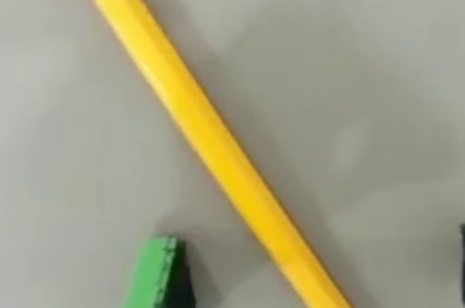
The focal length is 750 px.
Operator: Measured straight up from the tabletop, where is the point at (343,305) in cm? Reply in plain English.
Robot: It's 0.0 cm up.
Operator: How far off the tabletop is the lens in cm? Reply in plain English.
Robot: It's 14.0 cm up.
